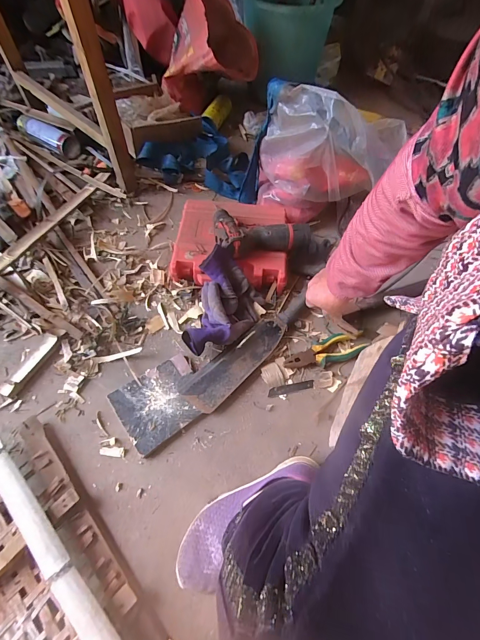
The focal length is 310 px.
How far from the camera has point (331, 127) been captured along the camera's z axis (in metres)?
0.597

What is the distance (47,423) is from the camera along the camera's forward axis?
1.798 ft

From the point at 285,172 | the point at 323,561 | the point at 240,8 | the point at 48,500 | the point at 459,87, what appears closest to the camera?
the point at 323,561

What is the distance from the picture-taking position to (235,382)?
58.8 cm

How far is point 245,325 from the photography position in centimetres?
62.9

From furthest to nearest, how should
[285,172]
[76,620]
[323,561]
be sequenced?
[285,172]
[76,620]
[323,561]

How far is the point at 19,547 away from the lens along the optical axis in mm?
432

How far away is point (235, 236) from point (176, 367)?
0.289 m

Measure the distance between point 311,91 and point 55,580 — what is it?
87.5cm

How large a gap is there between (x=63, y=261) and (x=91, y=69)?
1.363 feet

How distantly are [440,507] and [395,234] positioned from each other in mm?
282

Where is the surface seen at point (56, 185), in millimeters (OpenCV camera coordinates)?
(-510, -374, 860)

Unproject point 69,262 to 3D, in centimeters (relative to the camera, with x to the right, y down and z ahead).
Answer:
(-39.7, -13.5, 72.2)

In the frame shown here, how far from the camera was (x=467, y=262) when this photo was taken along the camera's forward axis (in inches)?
5.49

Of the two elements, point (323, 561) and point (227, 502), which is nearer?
point (323, 561)

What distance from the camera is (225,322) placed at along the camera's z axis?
596 mm

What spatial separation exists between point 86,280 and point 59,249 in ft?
0.380

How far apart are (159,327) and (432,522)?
0.575 metres

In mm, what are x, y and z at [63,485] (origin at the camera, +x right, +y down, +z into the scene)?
(-277, 260, 487)

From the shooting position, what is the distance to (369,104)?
1.231 m

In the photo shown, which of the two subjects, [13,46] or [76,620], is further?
[13,46]

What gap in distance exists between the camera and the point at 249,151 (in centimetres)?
108.4

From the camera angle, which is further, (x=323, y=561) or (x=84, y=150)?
(x=84, y=150)
